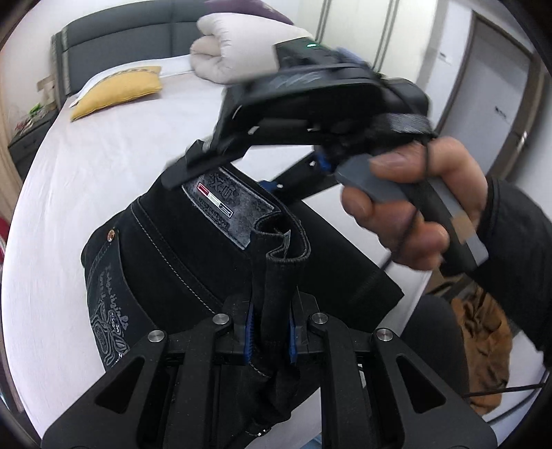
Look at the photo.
[INFO] pixel of the black pants: (193, 249)
[INFO] measured depth of the bed seen at (104, 166): 339 mm
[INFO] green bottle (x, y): Not in frame
